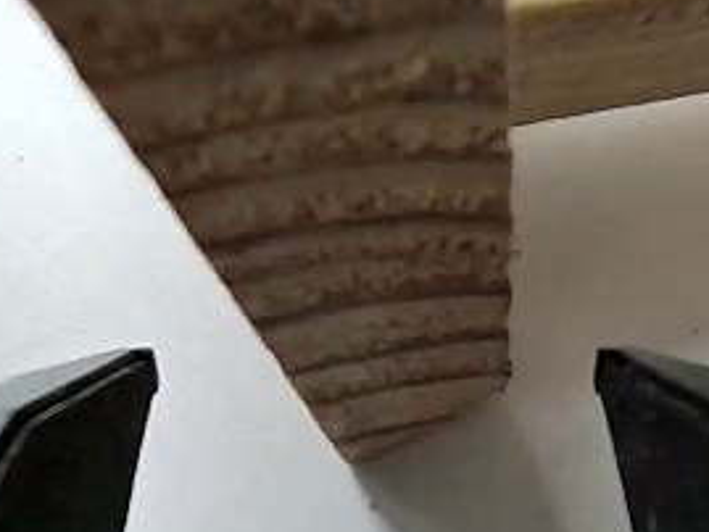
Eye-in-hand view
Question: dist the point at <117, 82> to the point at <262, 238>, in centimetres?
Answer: 1.9 centimetres

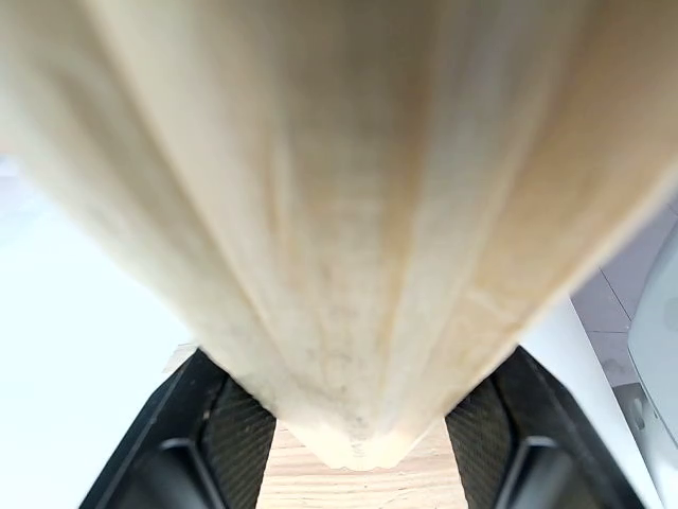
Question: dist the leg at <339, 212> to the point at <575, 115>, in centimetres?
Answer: 3.1 centimetres

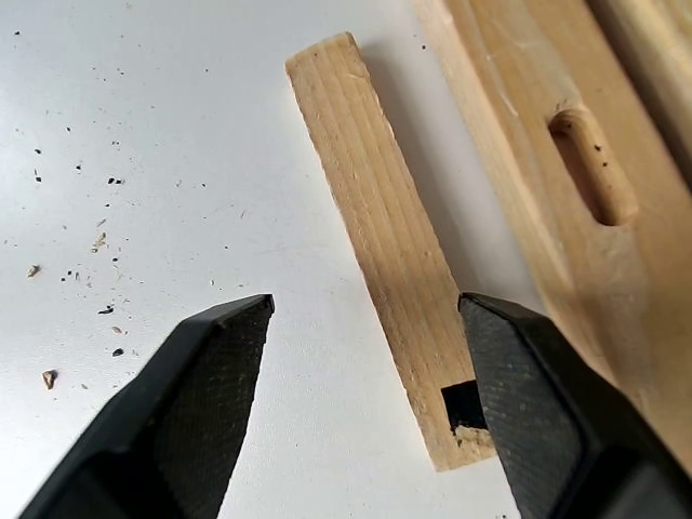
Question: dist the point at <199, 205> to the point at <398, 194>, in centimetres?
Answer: 8.4 centimetres

